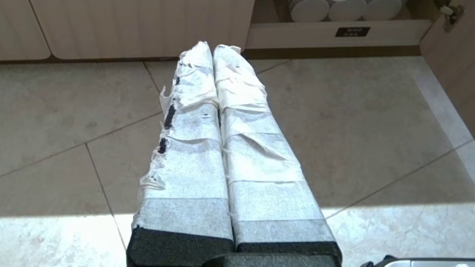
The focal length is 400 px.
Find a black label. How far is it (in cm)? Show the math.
Pixel: (358, 31)
Endpoints: (336, 32), (368, 32)
Apparent span = 368 − 336 = 32 px
Real span ≈ 7.0 cm
Depth = focal length × real span ÷ apparent span = 400 × 7.0 ÷ 32 = 87.5 cm
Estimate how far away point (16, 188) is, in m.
0.77
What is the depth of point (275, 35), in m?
0.89
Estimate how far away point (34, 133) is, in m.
0.84
